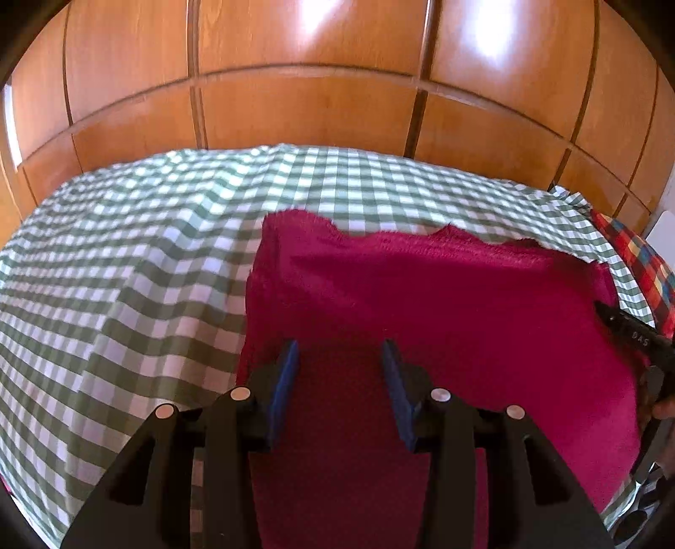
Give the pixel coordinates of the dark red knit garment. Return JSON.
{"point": [443, 303]}

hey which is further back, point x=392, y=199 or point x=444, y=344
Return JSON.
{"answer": "point x=392, y=199"}

